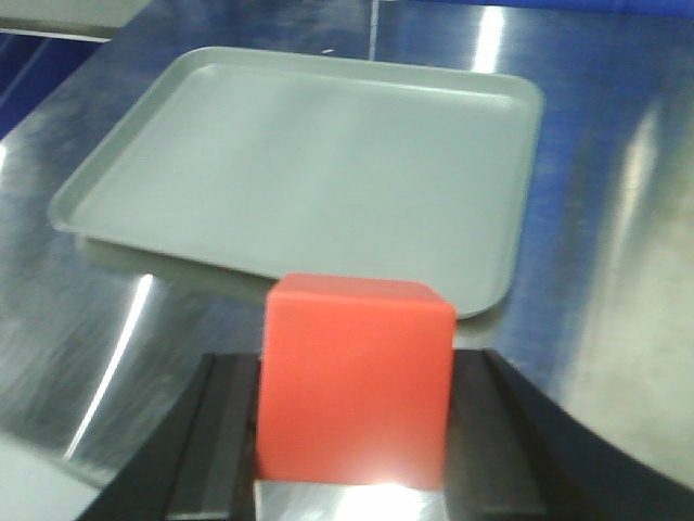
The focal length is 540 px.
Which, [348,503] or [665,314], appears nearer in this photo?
[348,503]

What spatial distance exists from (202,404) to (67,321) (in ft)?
1.00

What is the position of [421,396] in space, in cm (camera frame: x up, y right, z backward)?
(-2.7, 1.3, -9.4)

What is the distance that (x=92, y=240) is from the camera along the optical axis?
0.40 meters

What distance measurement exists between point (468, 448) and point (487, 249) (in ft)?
0.89

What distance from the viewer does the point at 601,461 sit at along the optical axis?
7.4cm

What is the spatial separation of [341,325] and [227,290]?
273mm

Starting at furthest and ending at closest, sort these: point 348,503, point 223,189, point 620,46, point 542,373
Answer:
point 620,46
point 223,189
point 542,373
point 348,503

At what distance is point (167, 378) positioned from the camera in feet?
1.05

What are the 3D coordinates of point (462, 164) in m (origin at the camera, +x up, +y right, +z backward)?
(0.056, 0.087, -0.395)

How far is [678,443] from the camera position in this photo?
10.38 inches

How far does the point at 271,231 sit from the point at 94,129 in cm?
22.2

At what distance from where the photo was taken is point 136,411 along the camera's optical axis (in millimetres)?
311

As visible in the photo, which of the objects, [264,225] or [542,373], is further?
[264,225]

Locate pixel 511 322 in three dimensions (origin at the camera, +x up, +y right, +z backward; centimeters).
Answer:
(-4.7, 9.7, -31.3)

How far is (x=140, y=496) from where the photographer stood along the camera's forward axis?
0.235 ft

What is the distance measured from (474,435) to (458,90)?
400 mm

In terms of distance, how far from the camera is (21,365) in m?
0.34

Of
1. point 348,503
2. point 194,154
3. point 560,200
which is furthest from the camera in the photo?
point 194,154

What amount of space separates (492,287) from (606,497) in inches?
10.56

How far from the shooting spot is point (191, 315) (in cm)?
34.6

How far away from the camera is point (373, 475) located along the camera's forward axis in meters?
0.09

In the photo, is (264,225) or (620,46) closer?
(264,225)
